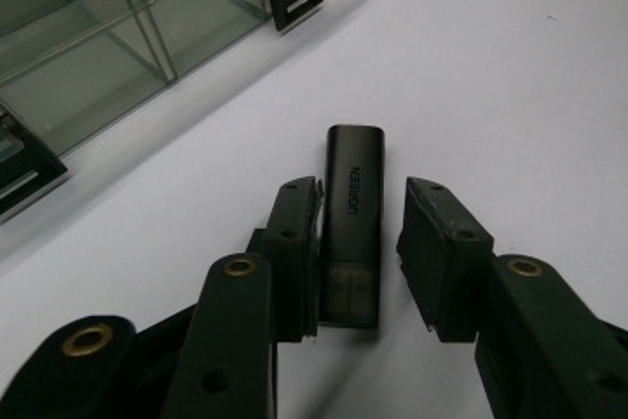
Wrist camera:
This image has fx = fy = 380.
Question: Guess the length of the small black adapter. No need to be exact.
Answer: approx. 6 cm

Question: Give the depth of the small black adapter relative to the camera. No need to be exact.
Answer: approx. 10 cm

